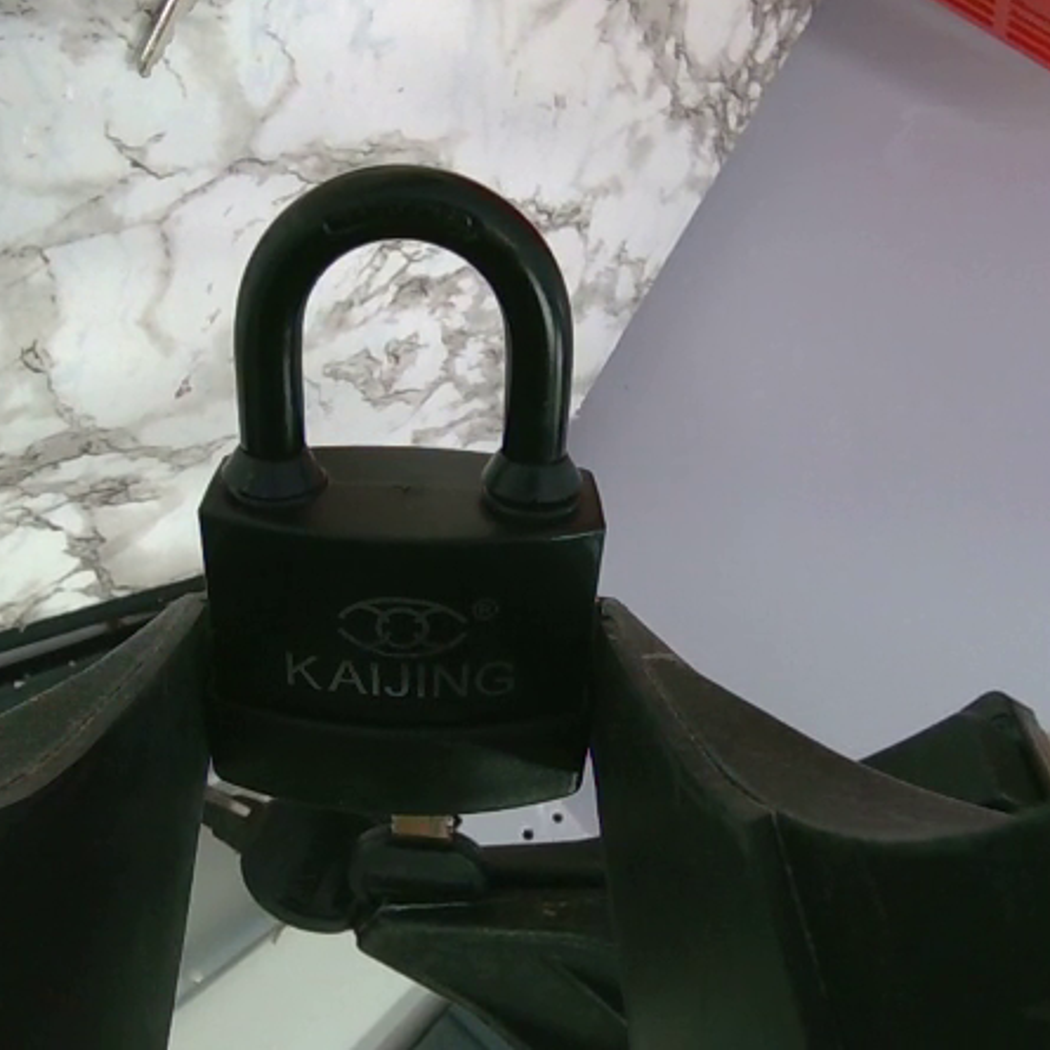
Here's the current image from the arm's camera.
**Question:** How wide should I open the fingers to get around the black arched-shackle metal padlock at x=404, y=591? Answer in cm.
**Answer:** 5.1 cm

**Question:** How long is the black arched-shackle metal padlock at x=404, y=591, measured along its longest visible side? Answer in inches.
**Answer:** Somewhere around 3.4 in.

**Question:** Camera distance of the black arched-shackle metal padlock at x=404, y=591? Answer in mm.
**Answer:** Maybe 116 mm.

